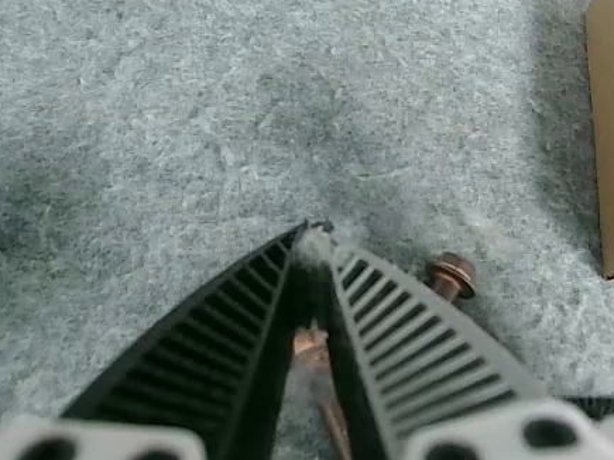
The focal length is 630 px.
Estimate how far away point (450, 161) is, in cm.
26.9
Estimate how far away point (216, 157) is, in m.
0.242
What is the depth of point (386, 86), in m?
0.279
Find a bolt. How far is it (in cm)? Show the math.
Position in the image: (450, 273)
Edges: (428, 276), (474, 276)
Span in the image = 474 - 428 = 46 px
Real span ≈ 1.7 cm
Distance from the camera = focal length * real span / span in the image = 630 * 1.7 / 46 = 23.3 cm
